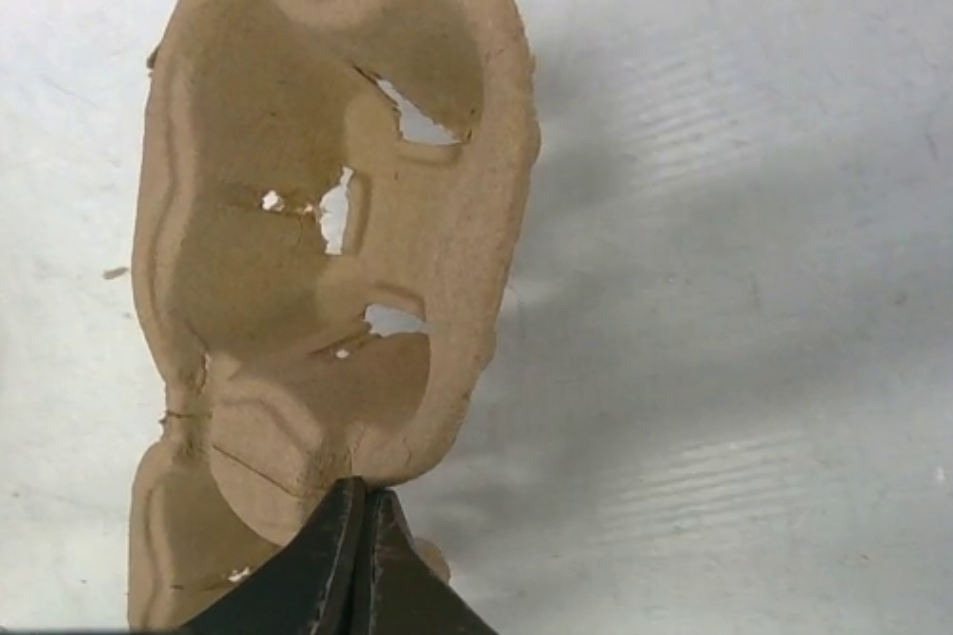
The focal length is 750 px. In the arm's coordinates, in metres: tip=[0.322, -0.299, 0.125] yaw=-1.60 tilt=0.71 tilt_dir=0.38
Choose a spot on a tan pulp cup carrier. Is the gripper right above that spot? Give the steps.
Tan pulp cup carrier: pixel (284, 57)
Going straight down, the gripper lands at: (487, 398)
Error right in the picture ≈ -0.031 m
Error up in the picture ≈ 0.090 m
Picture right, in the arm's axes = (cos(yaw), sin(yaw)) = (cos(-1.60), sin(-1.60)) = (-0.029, -1.000)
Picture up, in the arm's axes = (-sin(yaw), cos(yaw)) = (1.000, -0.029)
Move = error right × picture right + error up × picture up = -0.031 × (-0.029, -1.000) + 0.090 × (1.000, -0.029) = (0.091, 0.028) m
New position = tip + move = (0.322, -0.299) + (0.091, 0.028) = (0.413, -0.271) m
Distance to move = √(0.091² + 0.028²) = 0.095 m
Lined up (within 0.02 m)? 0.095 ≥ 0.02, so no
